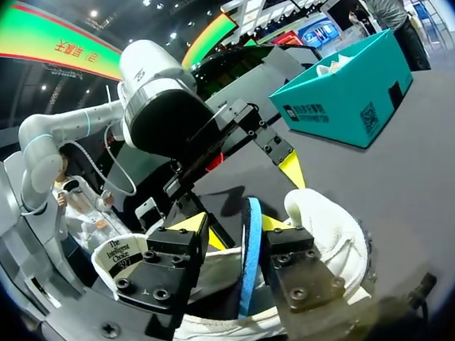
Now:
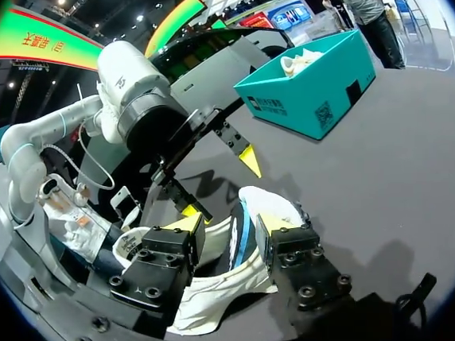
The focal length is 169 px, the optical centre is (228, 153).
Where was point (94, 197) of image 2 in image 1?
[118, 205]
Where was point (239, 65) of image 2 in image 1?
[272, 81]
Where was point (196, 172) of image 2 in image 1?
[222, 188]
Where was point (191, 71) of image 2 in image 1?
[224, 89]
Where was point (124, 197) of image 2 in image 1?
[150, 208]
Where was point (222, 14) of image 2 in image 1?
[253, 34]
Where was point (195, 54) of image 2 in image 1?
[228, 73]
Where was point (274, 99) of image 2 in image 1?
[314, 104]
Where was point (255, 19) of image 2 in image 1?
[286, 38]
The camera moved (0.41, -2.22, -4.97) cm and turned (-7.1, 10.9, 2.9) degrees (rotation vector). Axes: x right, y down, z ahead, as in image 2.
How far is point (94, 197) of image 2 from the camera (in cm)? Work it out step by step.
Match in image 1: (118, 205)
Lens distortion: too large to triangulate
Estimated depth ~ 233.5 cm
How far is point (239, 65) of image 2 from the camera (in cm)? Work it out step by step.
Match in image 1: (272, 81)
Lens distortion: too large to triangulate
Estimated depth ~ 233.6 cm
